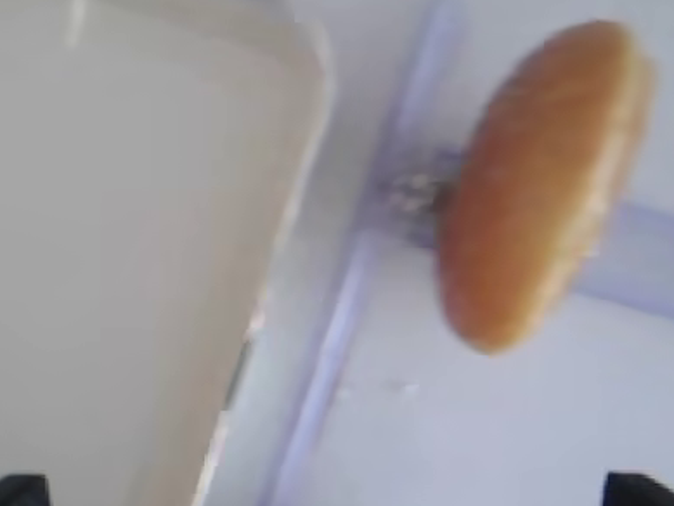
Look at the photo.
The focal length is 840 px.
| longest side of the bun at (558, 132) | 9 centimeters |
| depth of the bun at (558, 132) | 20 centimeters |
